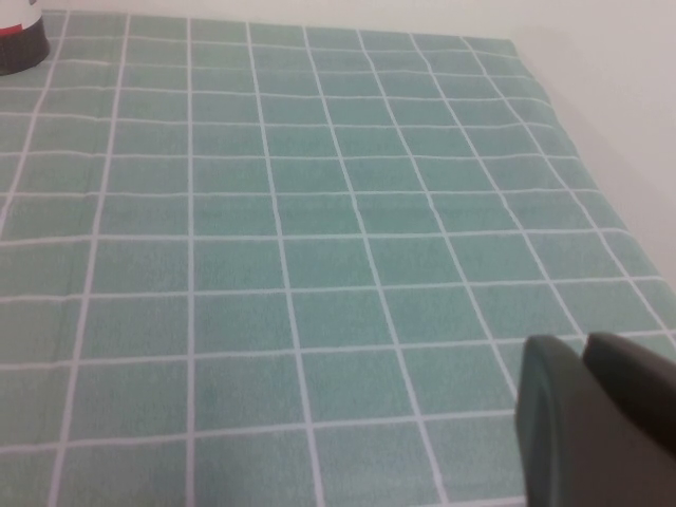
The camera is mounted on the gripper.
Camera-wise, pixel (236,269) or pixel (228,63), which is closer? Answer in JSON.

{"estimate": "pixel (236,269)"}

Work out how far pixel (121,162) is from the camera's viewpoint. [centimeters] A rough figure will do. Answer in JSON.

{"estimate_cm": 38}

I need the depth offset of pixel (243,95) relative to pixel (620,453), please. [centimeters] A rough figure will do. Answer in JSON.

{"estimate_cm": 38}

From pixel (236,269), how far is pixel (620,453) (centimeters)? A rough figure will do. Answer in JSON.

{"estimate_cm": 27}

Please determine how far apart pixel (232,148) and pixel (243,95) are. [centimeters] A rough figure will do. Answer in JSON.

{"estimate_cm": 7}

Distance from camera to pixel (232,148): does it exceed 86 cm? Answer in JSON.

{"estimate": false}

Find the distance between pixel (401,202) and the camera. [centimeters] A rough figure will do. Answer in JSON.

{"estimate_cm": 39}

